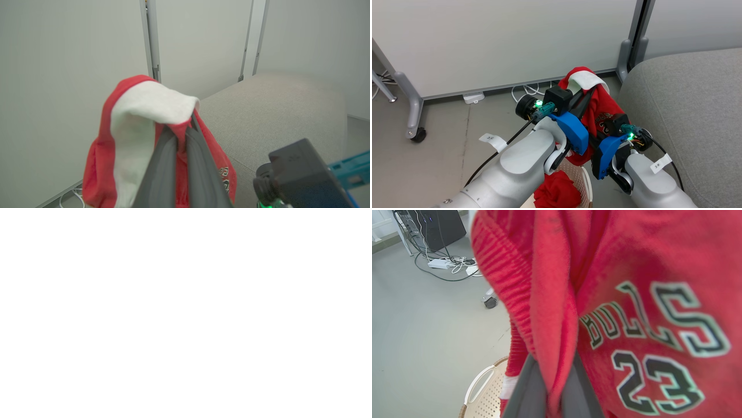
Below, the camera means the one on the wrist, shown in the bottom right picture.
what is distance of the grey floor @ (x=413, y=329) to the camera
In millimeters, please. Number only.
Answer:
805
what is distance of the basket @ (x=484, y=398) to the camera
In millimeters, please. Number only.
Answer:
444
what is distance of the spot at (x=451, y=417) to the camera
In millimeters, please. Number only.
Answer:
504
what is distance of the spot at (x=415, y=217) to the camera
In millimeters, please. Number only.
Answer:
1321
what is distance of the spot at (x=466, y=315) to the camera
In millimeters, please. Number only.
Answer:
855
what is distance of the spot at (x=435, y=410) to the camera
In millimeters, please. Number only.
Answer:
519
